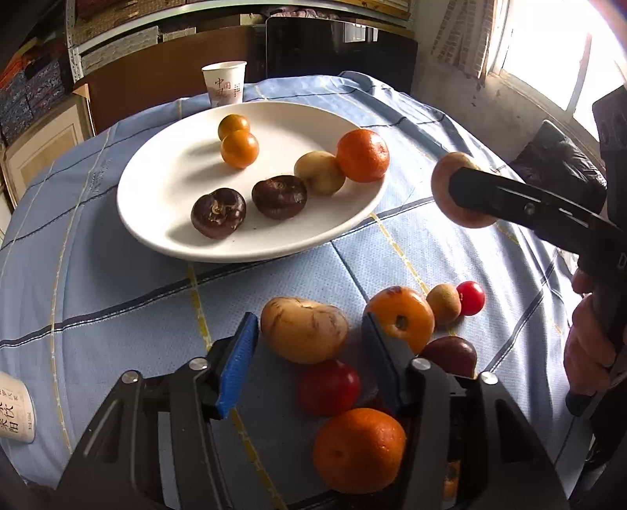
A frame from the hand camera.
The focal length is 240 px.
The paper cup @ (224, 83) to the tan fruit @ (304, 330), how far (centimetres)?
About 36.9cm
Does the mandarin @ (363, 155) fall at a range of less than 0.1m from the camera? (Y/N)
N
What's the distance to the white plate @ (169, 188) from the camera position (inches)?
About 7.9in
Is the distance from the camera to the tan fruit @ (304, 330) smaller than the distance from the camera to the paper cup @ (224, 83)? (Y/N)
Y
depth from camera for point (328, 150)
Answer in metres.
About 0.255m
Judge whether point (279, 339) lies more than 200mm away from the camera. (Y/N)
N
